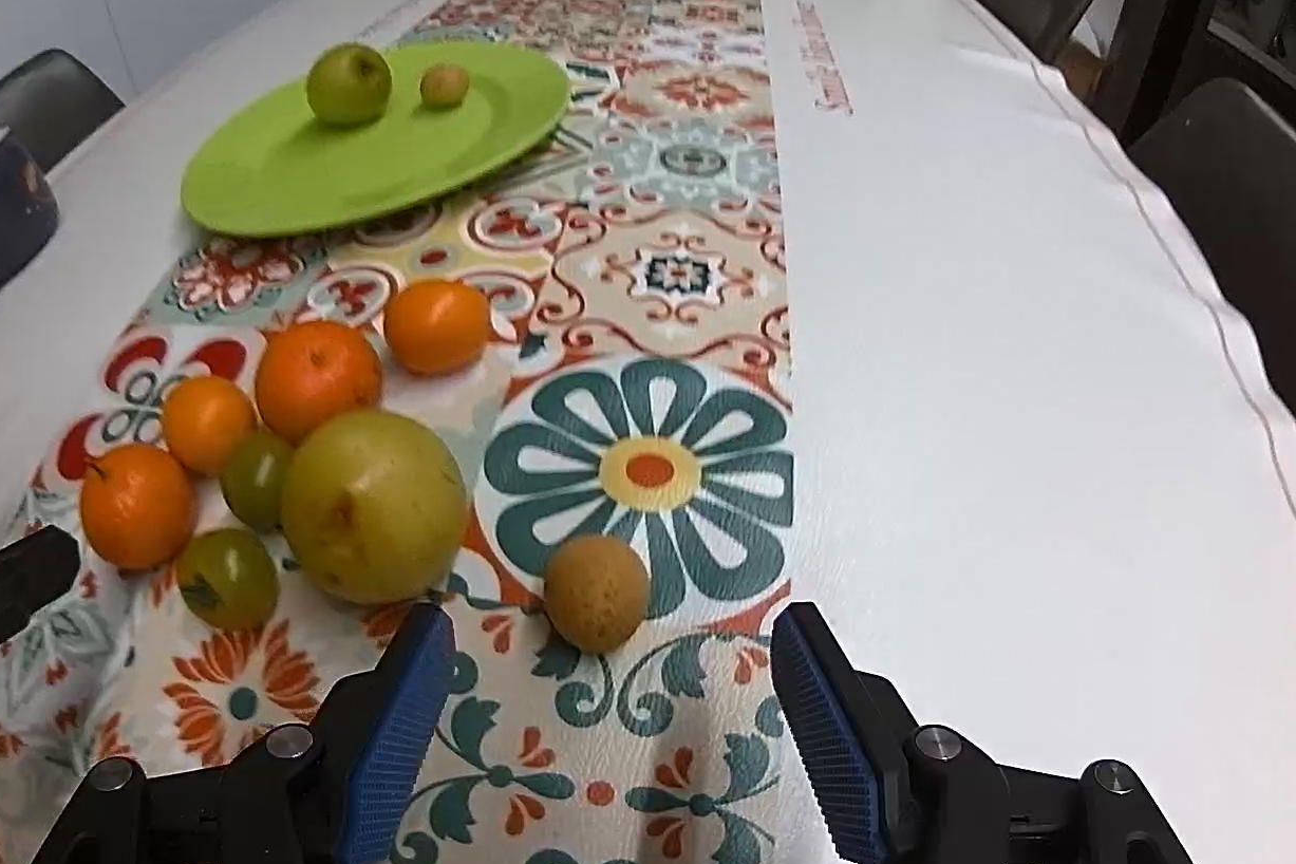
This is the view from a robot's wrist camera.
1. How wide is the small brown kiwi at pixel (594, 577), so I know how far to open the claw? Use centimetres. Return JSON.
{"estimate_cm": 2.5}
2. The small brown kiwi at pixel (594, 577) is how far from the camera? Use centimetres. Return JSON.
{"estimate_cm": 14.6}
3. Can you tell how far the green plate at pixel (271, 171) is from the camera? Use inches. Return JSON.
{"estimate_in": 11.8}
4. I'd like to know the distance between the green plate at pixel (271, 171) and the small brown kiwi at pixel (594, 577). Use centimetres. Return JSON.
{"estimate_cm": 29.7}
